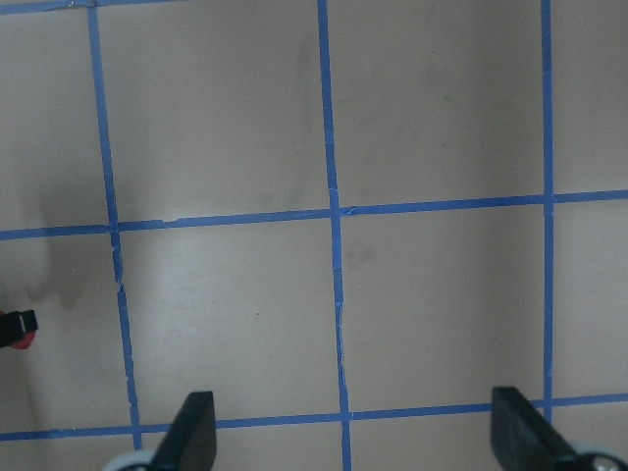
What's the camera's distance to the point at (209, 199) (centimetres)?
I'd estimate 49.8 cm.
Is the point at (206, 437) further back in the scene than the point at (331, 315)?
no
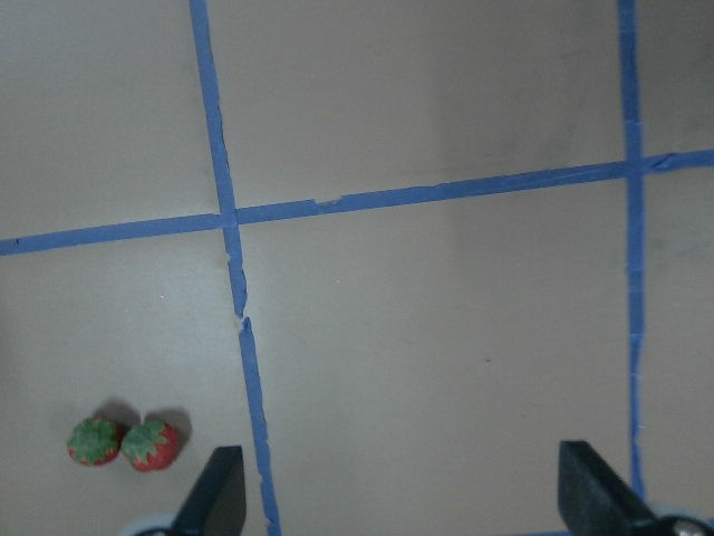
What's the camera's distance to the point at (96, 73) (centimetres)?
I'd estimate 30.8 cm.
